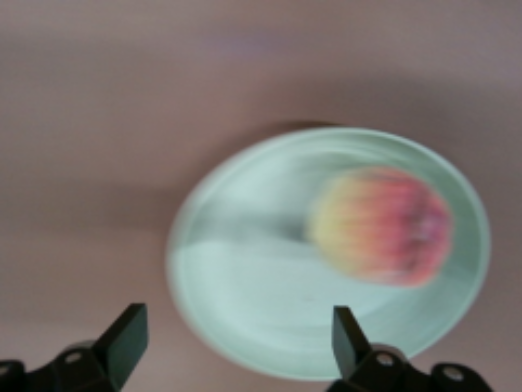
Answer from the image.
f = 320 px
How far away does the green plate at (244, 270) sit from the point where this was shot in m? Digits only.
0.256
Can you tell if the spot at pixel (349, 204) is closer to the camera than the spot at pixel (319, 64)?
No
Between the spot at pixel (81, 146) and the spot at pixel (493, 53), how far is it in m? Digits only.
0.277
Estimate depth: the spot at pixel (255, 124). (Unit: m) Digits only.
0.213
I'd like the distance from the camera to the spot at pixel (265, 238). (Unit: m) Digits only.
0.245
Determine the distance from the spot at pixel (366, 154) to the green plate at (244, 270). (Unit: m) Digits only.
0.129
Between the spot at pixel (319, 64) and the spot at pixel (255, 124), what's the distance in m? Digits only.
0.055
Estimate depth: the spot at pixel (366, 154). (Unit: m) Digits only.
0.212
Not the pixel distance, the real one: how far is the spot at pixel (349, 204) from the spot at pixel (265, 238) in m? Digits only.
0.068
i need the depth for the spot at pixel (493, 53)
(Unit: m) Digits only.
0.194
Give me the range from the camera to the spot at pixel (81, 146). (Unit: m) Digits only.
0.221
